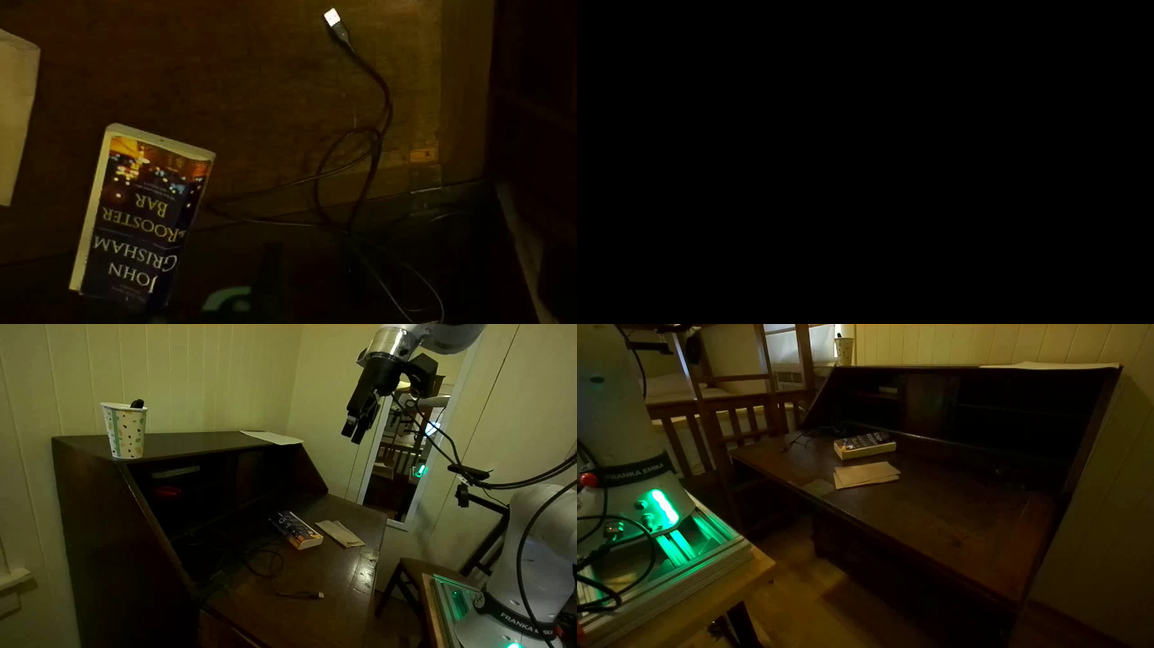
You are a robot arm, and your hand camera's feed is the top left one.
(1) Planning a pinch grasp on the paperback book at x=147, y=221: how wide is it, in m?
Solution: 0.104
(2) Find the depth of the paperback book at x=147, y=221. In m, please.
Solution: 0.497
